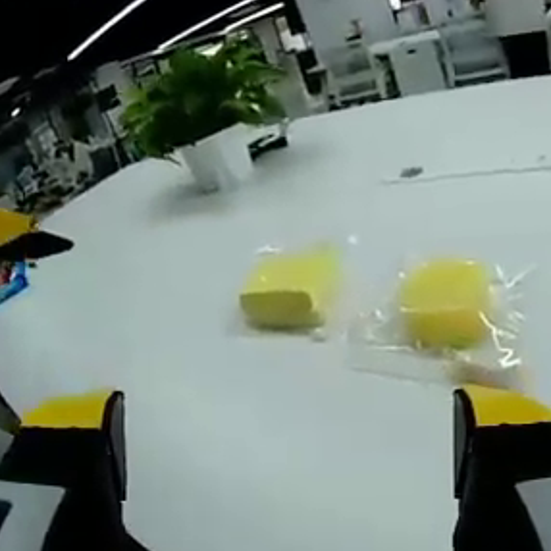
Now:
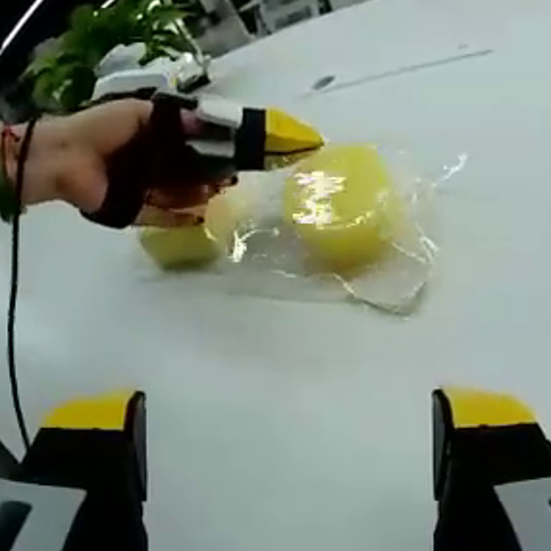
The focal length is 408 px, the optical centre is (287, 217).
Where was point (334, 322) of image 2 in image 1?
[428, 397]
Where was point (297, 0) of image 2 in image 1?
[364, 71]
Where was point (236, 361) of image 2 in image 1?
[334, 420]
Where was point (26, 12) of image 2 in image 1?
[96, 31]
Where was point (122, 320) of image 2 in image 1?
[207, 366]
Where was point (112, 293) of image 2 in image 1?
[193, 338]
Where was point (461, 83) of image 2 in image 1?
[538, 195]
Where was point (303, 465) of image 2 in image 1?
[399, 511]
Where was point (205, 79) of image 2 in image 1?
[282, 142]
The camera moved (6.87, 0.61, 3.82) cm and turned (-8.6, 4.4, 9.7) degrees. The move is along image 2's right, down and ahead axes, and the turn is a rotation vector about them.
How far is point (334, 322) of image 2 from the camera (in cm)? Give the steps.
Match in image 1: (428, 397)
Lens distortion: too large to triangulate
Depth ≈ 24.5 cm
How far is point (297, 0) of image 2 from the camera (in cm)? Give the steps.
Match in image 1: (364, 71)
Lens distortion: too large to triangulate
Depth ≈ 308.6 cm
